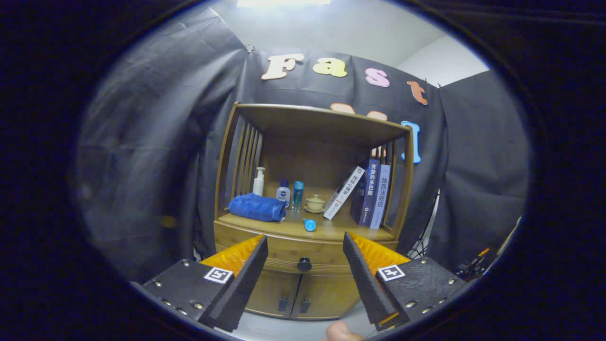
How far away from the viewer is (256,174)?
2.070 feet

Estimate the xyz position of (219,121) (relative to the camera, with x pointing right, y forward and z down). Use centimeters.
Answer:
(-48.1, 71.3, -35.1)

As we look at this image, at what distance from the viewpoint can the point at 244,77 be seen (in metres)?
0.775

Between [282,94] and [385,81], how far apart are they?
0.797 metres

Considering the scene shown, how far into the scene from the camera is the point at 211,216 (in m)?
0.691

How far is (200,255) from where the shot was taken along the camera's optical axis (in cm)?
67.6

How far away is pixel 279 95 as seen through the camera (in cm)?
80.5

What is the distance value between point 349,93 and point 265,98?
52.3cm

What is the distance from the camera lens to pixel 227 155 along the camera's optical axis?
39.6 cm

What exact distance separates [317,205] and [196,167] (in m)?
0.636

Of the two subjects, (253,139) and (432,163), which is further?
(432,163)

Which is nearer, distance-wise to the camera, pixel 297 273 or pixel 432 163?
pixel 297 273

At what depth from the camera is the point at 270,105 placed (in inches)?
14.89

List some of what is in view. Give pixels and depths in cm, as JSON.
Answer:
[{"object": "cabinet", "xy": [312, 227], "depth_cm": 40.4}, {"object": "soft blue cloth", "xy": [258, 207], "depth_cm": 43.4}]

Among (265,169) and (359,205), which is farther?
(265,169)

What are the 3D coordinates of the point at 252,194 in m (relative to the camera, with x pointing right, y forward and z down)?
(-0.200, 0.541, 0.076)

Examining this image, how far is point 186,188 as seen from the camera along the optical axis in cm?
60.2

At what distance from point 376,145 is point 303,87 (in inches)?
23.75
